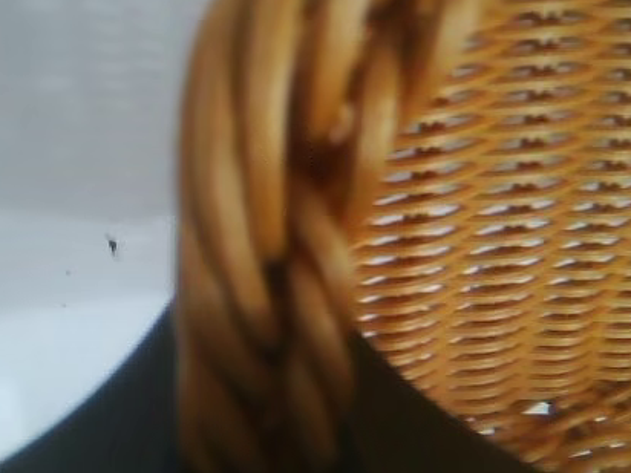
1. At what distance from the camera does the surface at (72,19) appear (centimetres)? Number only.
17
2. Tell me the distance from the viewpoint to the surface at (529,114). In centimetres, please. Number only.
16
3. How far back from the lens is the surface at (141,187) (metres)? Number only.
0.19
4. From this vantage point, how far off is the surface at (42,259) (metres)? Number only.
0.19
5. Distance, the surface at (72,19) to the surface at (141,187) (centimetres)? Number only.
4
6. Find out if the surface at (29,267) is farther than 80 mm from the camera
Yep.
